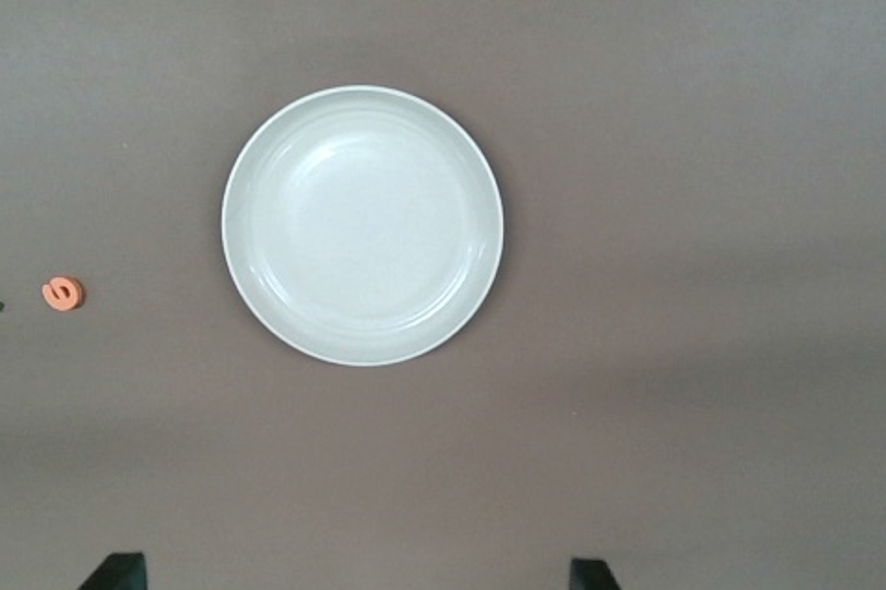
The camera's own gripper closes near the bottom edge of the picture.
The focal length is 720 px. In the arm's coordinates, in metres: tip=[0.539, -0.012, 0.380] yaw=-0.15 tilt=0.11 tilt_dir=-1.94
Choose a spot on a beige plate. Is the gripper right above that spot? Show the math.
Beige plate: pixel (363, 224)
Where the gripper would land: (404, 279)
Gap right in the picture ≈ -0.029 m
Gap up in the picture ≈ 0.041 m
Picture right, in the arm's axes = (cos(yaw), sin(yaw)) = (cos(-0.15), sin(-0.15)) = (0.989, -0.149)
Picture up, in the arm's axes = (-sin(yaw), cos(yaw)) = (0.149, 0.989)
Move = gap right × picture right + gap up × picture up = -0.029 × (0.989, -0.149) + 0.041 × (0.149, 0.989) = (-0.023, 0.045) m
Goal = tip + move = (0.539, -0.012) + (-0.023, 0.045) = (0.516, 0.033) m
Distance to move = √((-0.023)² + 0.045²) = 0.051 m
Lined up (within 0.02 m)? 0.051 ≥ 0.02, so no
